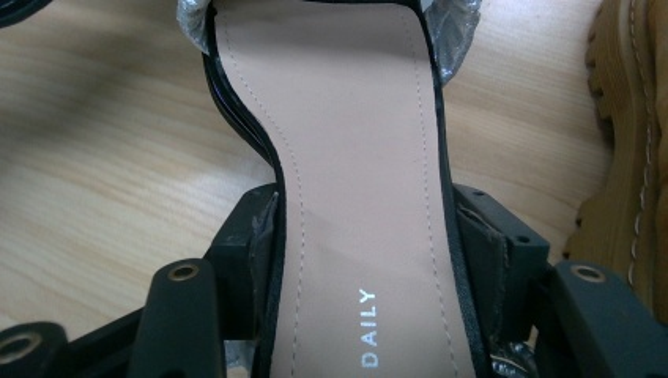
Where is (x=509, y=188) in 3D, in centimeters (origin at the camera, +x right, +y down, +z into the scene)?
(8.5, 0.0, 16.4)

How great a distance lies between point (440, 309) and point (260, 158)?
0.420ft

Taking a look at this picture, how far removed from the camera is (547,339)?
0.064 meters

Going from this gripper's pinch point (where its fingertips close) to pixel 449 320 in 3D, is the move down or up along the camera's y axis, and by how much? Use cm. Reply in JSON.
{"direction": "down", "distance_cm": 2.2}

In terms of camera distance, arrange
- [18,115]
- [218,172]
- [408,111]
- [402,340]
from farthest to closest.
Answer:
[18,115]
[218,172]
[408,111]
[402,340]

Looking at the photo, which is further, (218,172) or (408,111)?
(218,172)

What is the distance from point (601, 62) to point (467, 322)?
174 mm

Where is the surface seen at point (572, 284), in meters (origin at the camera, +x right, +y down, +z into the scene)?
(0.042, 0.017, 0.060)

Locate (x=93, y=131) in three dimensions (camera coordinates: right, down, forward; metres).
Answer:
(-0.135, -0.032, 0.192)

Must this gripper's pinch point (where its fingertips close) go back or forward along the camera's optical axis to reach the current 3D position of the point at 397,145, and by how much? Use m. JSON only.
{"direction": "back", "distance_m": 0.020}

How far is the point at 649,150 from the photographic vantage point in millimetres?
126

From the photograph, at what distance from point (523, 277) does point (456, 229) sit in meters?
0.020

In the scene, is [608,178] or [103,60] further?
[103,60]

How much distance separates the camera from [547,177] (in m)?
0.165

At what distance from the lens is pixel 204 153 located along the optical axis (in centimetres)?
18.2

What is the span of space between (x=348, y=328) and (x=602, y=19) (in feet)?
0.711

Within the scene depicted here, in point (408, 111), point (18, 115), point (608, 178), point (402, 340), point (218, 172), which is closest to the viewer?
point (402, 340)

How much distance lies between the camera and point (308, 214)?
0.084m

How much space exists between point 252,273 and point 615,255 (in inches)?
4.82

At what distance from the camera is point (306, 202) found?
0.085m

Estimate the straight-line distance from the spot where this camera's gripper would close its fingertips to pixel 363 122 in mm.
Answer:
31

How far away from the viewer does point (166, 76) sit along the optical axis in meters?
0.203

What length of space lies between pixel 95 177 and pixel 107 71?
7.2 cm

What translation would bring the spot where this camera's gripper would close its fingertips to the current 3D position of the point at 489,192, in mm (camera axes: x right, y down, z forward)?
(66, -4, 52)

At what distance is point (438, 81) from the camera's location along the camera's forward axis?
99mm

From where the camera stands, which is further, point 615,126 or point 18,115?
point 18,115

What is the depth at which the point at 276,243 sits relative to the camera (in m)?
0.082
